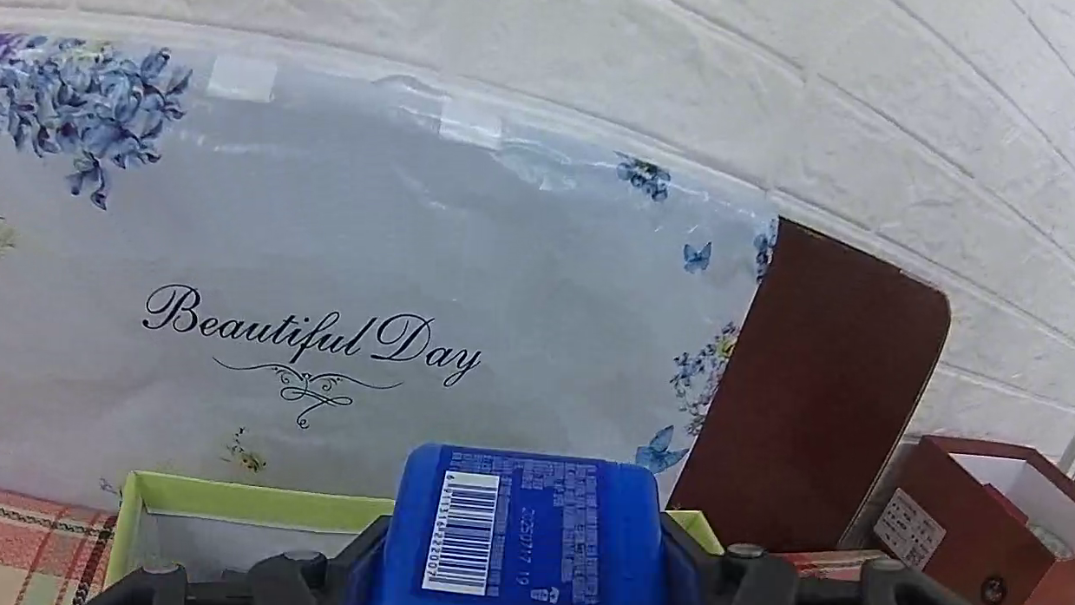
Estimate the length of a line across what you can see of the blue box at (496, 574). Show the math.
Physical span ~ 5.6 cm
Edges: (372, 580), (664, 568)
Span in pixels = sqrt((664 - 372)**2 + (580 - 568)**2) = 292 px
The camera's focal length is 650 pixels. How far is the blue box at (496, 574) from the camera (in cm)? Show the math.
Depth = focal length * physical span / span in pixels = 650 * 5.6 / 292 = 12.5 cm
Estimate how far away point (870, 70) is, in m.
0.333
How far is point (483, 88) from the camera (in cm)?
29.2
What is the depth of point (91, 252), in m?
0.252
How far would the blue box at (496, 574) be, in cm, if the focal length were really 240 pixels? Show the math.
Depth = focal length * physical span / span in pixels = 240 * 5.6 / 292 = 4.6 cm
